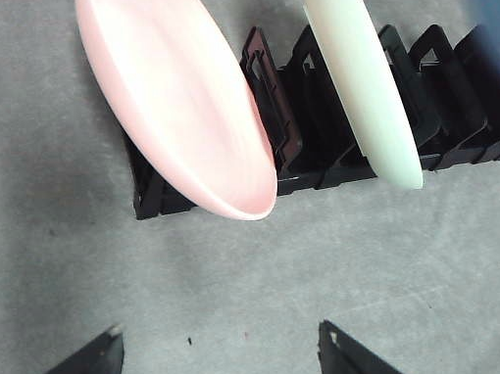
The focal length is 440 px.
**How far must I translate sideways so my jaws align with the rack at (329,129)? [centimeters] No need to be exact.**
8 centimeters to the right

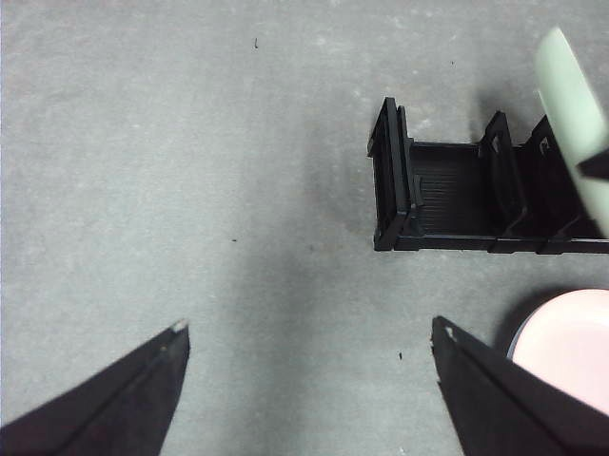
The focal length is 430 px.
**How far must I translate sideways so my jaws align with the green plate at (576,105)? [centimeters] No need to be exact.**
18 centimeters to the right

